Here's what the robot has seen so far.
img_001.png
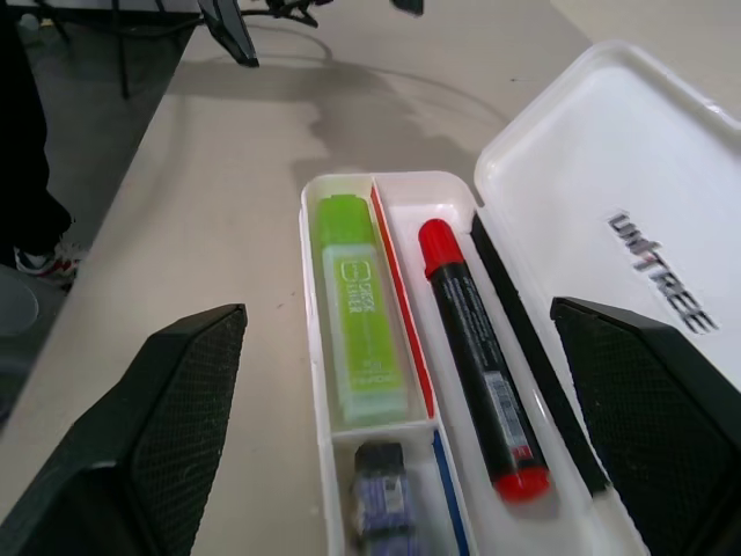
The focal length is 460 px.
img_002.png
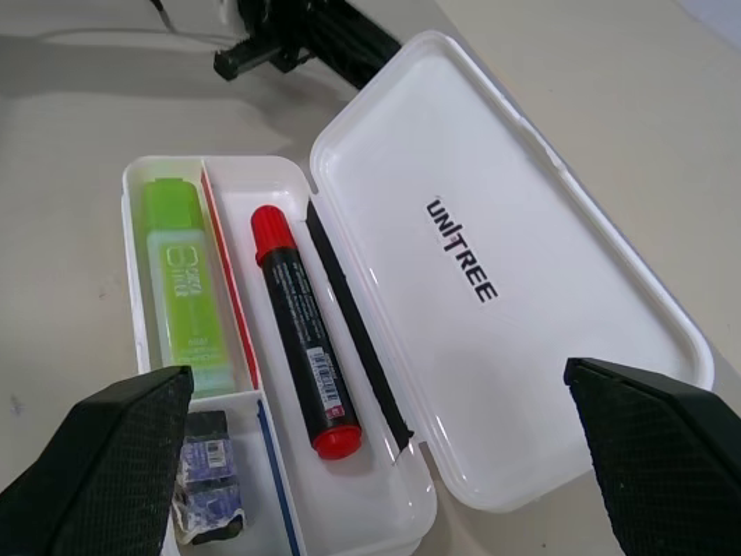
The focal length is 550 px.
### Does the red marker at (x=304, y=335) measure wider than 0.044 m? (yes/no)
no

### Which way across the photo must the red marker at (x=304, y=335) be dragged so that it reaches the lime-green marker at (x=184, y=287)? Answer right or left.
left

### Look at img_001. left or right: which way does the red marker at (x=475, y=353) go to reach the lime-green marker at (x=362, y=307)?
left

